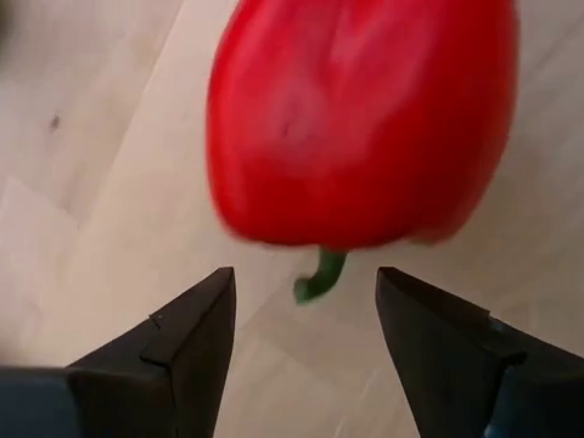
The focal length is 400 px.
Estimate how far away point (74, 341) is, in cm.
20.3
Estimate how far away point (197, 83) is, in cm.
15.4
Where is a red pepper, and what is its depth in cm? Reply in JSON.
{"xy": [363, 89], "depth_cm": 7.4}
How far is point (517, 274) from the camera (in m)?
0.142
